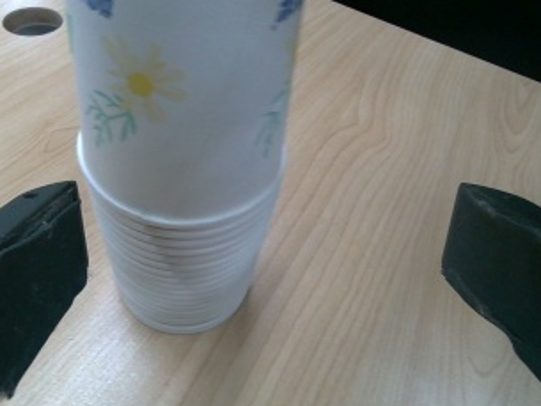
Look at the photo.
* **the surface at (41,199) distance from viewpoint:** 8 centimeters
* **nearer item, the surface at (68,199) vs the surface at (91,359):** The surface at (68,199)
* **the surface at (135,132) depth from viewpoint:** 9 centimeters
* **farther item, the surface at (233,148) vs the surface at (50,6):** The surface at (50,6)
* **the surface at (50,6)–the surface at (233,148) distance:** 35 centimeters
